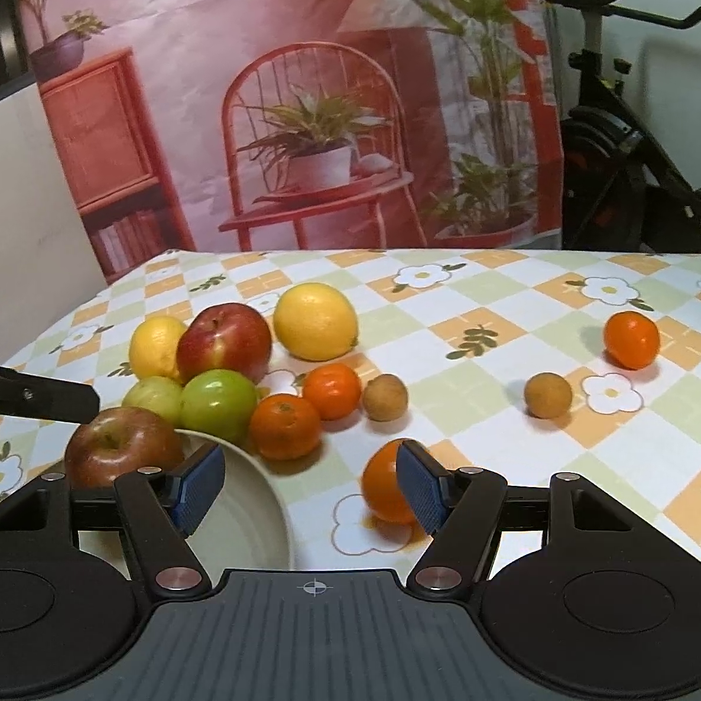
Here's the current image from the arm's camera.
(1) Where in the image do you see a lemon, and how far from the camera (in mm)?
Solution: (156, 347), 312 mm
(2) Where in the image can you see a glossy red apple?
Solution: (227, 340)
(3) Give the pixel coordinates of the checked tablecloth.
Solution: (477, 405)
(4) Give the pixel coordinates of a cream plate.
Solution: (246, 523)
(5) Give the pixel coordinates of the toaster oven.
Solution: Toaster oven not found.
